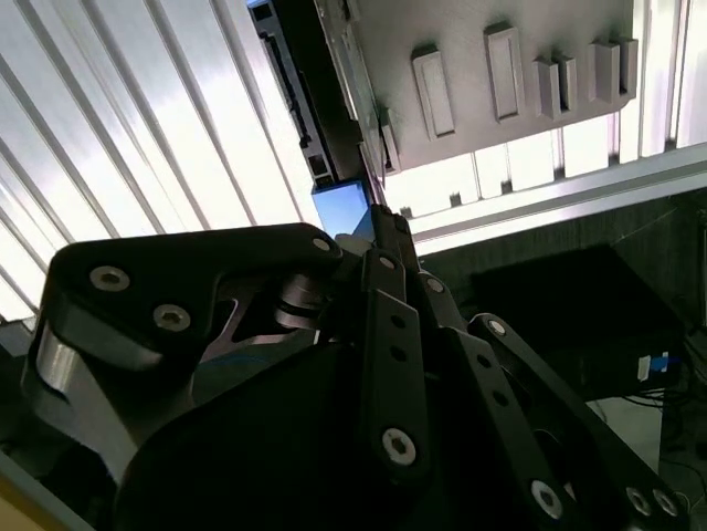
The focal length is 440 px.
Question: Tell me how far into the scene the spot at pixel x=50, y=23 sits, measured from the camera. Use meters. Reply in plain English.
Answer: The camera is separated from the spot at pixel x=50, y=23 by 0.280 meters.

Question: I wonder if the spot at pixel x=302, y=108 is further away from the camera than the spot at pixel x=423, y=144. Answer yes or no.
Answer: No.

Question: how much further is the spot at pixel x=500, y=141 than the spot at pixel x=323, y=402 from the cam
Use meters. Reply in plain English.
Answer: Relative to the spot at pixel x=323, y=402, the spot at pixel x=500, y=141 is further back by 0.233 meters.

Question: I'd like the distance from the camera to the spot at pixel x=44, y=340. Use meters. Reply in plain English.
Answer: From the viewpoint of this photo, the spot at pixel x=44, y=340 is 0.075 meters away.

Question: Are the camera and the spot at pixel x=241, y=457 separated by more than 0.1 meters? Answer yes or no.
Answer: No.

